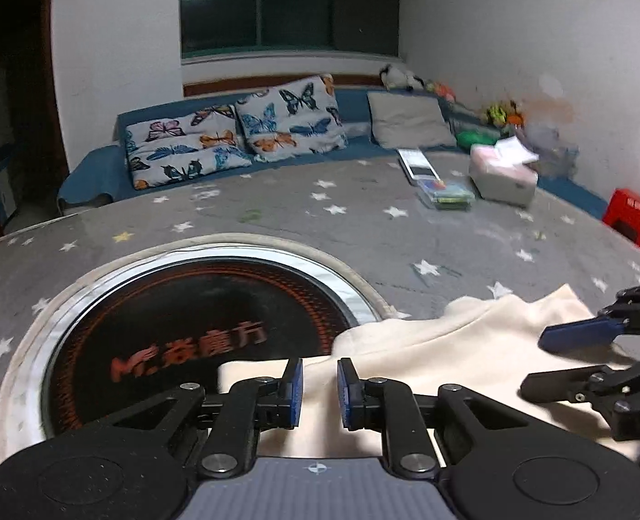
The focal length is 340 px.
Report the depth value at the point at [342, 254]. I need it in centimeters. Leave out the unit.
31.4
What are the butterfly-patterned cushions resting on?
They are resting on the blue sofa behind the table.
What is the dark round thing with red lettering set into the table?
It looks like a black circular cooktop with a pale ring around it.
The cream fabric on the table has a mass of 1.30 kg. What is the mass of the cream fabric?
1.30 kg
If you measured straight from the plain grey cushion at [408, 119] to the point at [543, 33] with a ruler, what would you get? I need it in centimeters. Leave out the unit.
122.1
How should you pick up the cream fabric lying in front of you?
Pinch a raised fold gently between your fingertips and lift it slowly so it doesn't drag.
